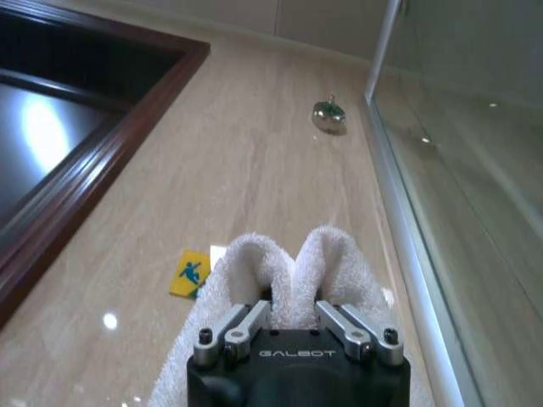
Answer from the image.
> What depth would a depth sensor at the camera report for the point at (356, 135) in cm? Tell me briefly.
Approximately 72.7 cm.
> Could you check which is nearer to the camera, the point at (401, 290) or the point at (103, 294)? Tell me briefly.
The point at (103, 294), I think.
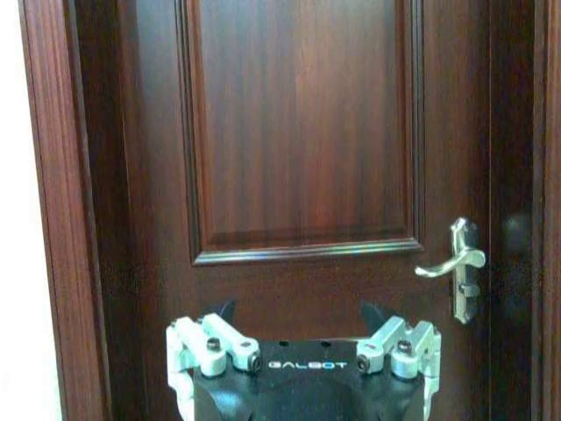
> What depth would a depth sensor at the camera report for the point at (303, 273) in cm? Tell me briefly.
Approximately 54.0 cm.
